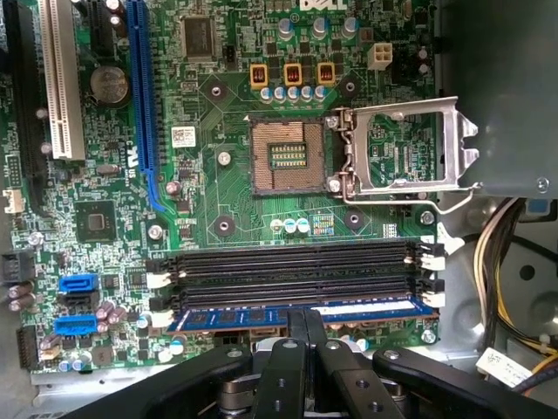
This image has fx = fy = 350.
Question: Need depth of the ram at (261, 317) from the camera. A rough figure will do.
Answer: Somewhere near 183 millimetres.

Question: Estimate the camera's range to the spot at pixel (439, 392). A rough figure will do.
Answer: About 90 millimetres.

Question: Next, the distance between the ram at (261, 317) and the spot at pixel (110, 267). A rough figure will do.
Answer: Approximately 92 millimetres.

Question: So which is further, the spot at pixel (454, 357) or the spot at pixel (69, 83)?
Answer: Probably the spot at pixel (454, 357).

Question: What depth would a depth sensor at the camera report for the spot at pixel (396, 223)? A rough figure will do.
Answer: Roughly 202 millimetres.

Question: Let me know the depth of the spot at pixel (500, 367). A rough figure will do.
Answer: Looks like 185 millimetres.

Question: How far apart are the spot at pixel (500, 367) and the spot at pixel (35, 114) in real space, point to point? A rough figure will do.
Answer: That's roughly 285 millimetres.

